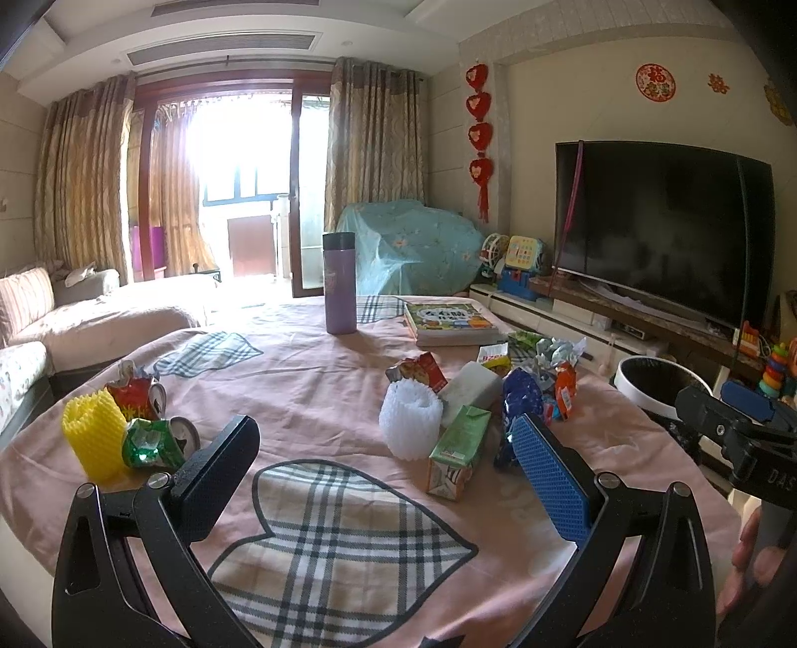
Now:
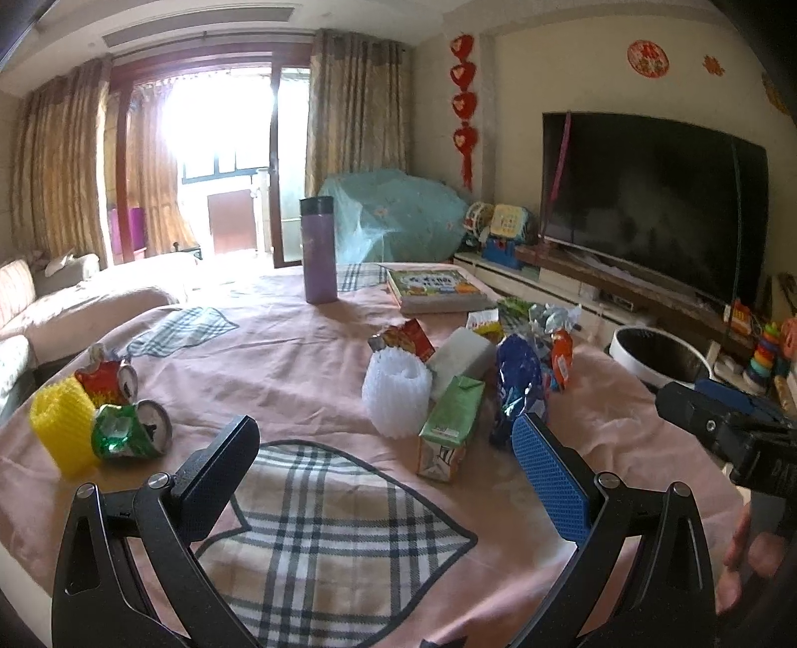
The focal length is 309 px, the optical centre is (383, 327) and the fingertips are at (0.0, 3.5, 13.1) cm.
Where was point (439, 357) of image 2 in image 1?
[450, 388]
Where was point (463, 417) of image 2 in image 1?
[469, 442]
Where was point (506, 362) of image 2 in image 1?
[511, 393]
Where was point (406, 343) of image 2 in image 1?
[420, 374]
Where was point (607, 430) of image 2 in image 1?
[605, 456]
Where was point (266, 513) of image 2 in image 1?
[288, 522]
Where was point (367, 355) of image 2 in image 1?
[385, 384]
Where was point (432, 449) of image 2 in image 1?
[440, 469]
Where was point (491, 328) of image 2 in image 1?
[500, 361]
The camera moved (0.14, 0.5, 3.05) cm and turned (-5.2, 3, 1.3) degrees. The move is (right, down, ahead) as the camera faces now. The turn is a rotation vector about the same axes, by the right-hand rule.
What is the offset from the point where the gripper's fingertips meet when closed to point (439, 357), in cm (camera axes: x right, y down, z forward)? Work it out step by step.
Match in image 1: (450, 388)
Lens distortion: small
Corrected for the turn = (450, 388) rotated by (5.2, -3, -1.3) degrees = (433, 358)
Disparity in x = 433 - 439 = -6 px, too small to triangulate
Estimated depth ≈ 31.0 cm
Right of the camera = (x - centre x) × depth / focal length = (439 - 383) × 31.0 / 309 = 5.6 cm
Down from the camera = (y - centre y) × depth / focal length = (357 - 327) × 31.0 / 309 = 3.0 cm
Offset = (right, down, depth) - fingertips = (5.6, 3.0, 31.0) - (0.0, 3.5, 13.1) = (5.6, -0.5, 17.9) cm
Between the fingers? no
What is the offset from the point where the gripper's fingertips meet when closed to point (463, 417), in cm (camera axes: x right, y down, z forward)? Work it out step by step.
Match in image 1: (469, 442)
Lens distortion: too large to triangulate
Estimated depth ≈ 22.4 cm
Right of the camera ≈ 6.1 cm
Down from the camera ≈ 6.9 cm
Offset = (right, down, depth) - fingertips = (6.1, 6.9, 22.4) - (0.0, 3.5, 13.1) = (6.1, 3.4, 9.3) cm
Between the fingers? no
